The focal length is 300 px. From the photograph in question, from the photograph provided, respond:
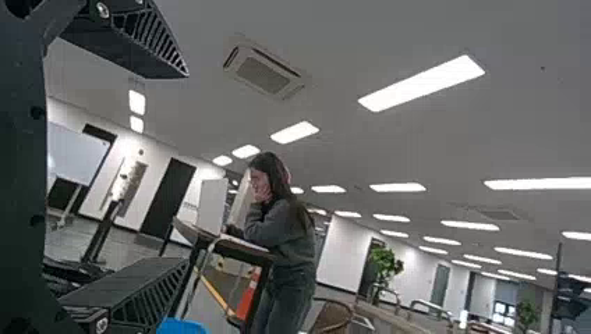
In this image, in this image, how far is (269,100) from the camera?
4.023 metres

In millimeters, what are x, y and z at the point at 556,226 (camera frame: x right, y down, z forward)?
(4340, 1026, 5075)

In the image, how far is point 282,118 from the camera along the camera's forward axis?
14.680 ft

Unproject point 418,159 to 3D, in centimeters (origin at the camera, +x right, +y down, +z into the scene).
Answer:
(170.1, -9.1, 433.5)

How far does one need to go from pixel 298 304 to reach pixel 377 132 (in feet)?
9.318

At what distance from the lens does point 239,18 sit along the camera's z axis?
2.712 metres

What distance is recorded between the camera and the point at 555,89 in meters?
2.270

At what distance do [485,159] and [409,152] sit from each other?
92.4 centimetres

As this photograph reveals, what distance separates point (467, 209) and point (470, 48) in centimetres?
428.9

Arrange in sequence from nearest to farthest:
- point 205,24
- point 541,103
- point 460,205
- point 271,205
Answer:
point 271,205 → point 541,103 → point 205,24 → point 460,205

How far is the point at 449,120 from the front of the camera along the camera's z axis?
3.134m

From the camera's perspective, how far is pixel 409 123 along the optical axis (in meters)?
3.454

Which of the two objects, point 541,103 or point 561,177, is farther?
point 561,177

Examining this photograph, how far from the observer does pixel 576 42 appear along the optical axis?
6.070 ft

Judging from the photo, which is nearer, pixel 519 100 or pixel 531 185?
pixel 519 100

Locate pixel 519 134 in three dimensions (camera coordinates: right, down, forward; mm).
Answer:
(2168, -312, 2972)

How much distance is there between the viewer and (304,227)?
5.283 feet

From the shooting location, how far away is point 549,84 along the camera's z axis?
2237mm

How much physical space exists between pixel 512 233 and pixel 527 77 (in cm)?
537.3

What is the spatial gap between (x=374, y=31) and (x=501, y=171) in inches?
109.33

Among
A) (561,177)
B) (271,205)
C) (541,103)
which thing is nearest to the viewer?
(271,205)

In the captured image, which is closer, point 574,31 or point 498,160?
point 574,31

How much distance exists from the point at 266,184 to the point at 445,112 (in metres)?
2.233
